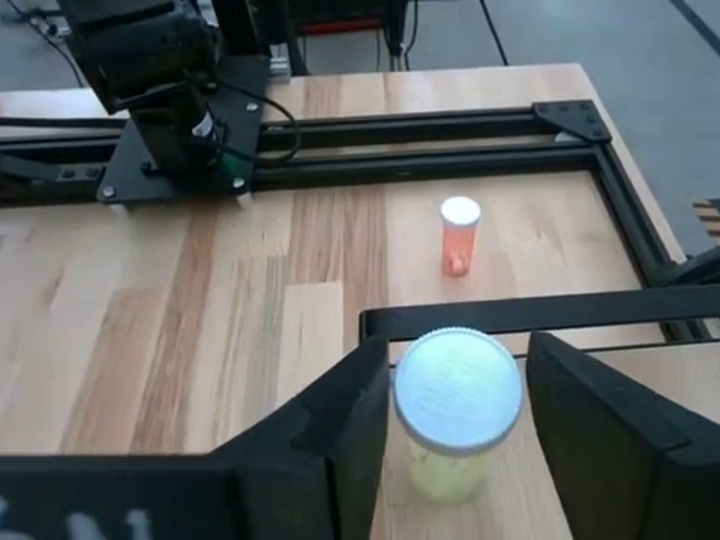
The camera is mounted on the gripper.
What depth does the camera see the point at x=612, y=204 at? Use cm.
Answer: 39.0
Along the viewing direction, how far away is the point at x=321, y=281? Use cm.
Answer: 37.8
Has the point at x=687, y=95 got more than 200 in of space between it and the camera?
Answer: No
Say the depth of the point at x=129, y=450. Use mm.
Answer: 312
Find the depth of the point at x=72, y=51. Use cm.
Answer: 32.9
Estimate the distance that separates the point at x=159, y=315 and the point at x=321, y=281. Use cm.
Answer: 12.0
